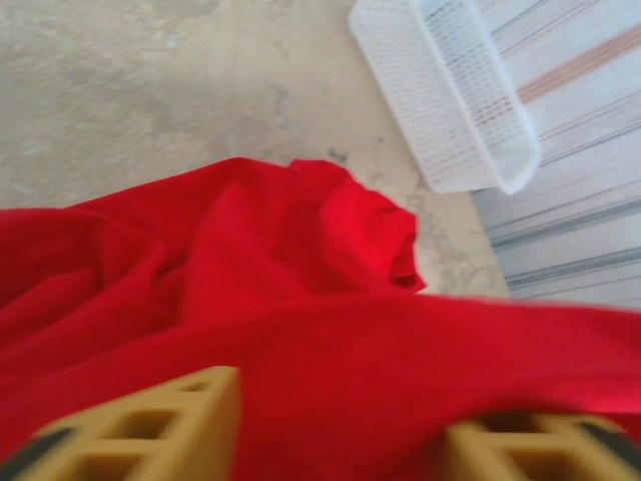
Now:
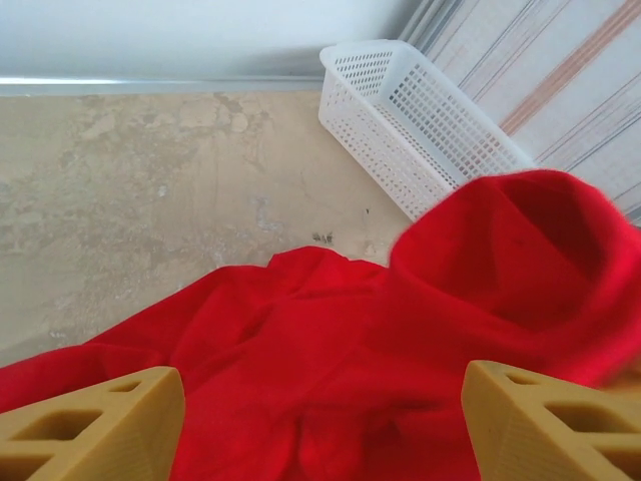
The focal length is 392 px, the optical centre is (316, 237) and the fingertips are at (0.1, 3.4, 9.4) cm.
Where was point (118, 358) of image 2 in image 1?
[118, 238]
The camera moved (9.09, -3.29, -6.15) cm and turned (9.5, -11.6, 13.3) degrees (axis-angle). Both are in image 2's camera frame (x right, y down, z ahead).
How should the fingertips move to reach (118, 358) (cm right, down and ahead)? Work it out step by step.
In image 1: (118, 238)
Lens distortion: small
Without the rotation = (118, 238) rotated by (-9.5, 11.6, -13.3) degrees = (218, 335)
Parallax in x = 218 − 118 = 100 px
Pixels from centre = 218 − 316 = -98 px
Depth = (focal length × move right − pixels from centre × move ahead) / parallax = (392 × 9.09 − (-98) × (-6.15)) / 100 = (3563.28 − 602.7) / 100 = 2960.58 / 100 = 29.6 cm
Right of the camera ≈ -15.1 cm
Down from the camera ≈ 9.2 cm
From the fingertips = (right, down, depth) − fingertips = (-15.1, 9.2, 29.6) − (0.1, 3.4, 9.4) = (-15.2, 5.8, 20.2) cm
Is that point where the fingertips would close? no
